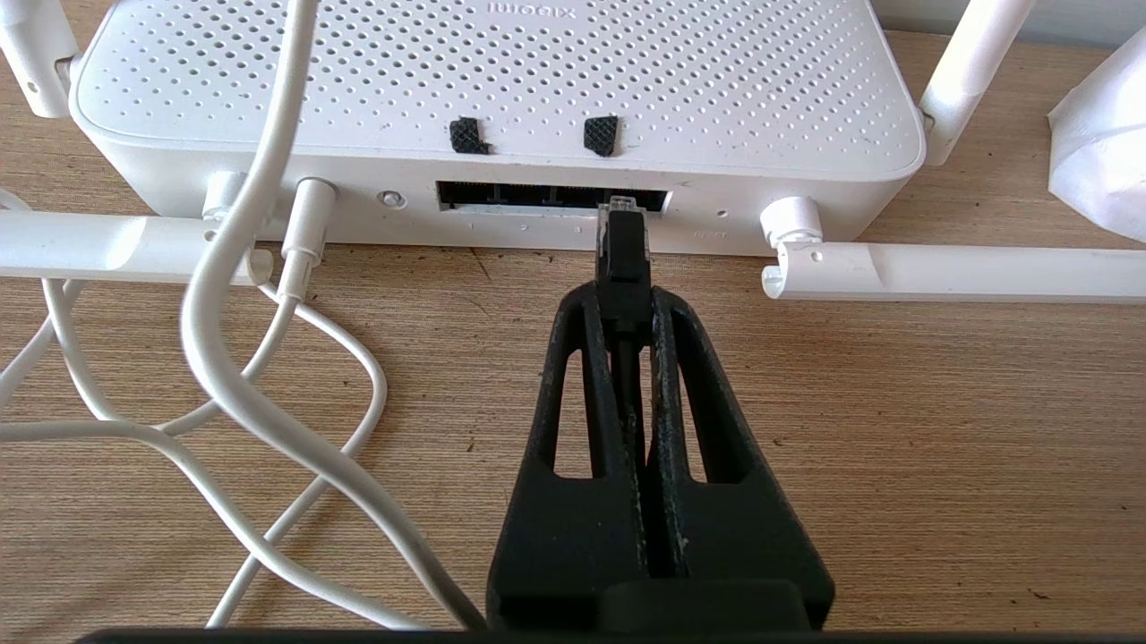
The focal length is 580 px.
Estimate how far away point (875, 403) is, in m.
0.146
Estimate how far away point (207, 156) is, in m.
0.127
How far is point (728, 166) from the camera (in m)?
0.136
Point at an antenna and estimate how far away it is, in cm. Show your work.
Pixel: (956, 77)
Edges: (941, 60), (987, 86)
Size in the image = sqrt((987 - 941)^2 + (86 - 60)^2) = 53 px
Actual size ≈ 1.4 cm
Distance = focal length * actual size / size in the image = 580 * 1.4 / 53 = 15.3 cm
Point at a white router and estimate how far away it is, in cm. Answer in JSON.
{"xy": [499, 113], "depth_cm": 13.5}
